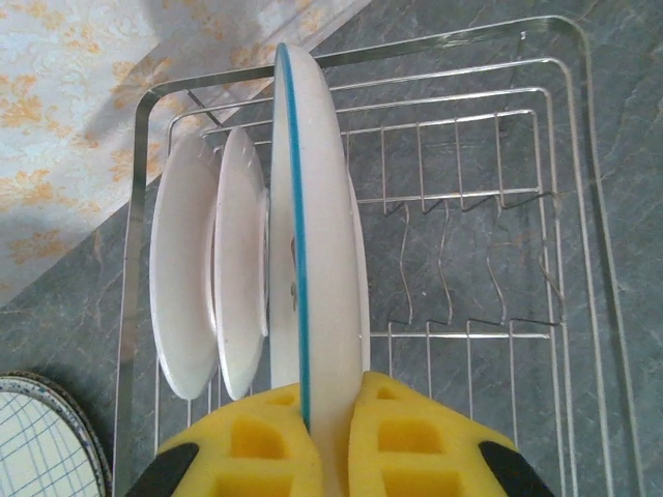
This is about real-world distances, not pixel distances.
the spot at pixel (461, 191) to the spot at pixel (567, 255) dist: 9.6cm
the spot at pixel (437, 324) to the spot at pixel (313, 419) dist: 28.1cm
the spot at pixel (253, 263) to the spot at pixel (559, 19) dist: 22.5cm
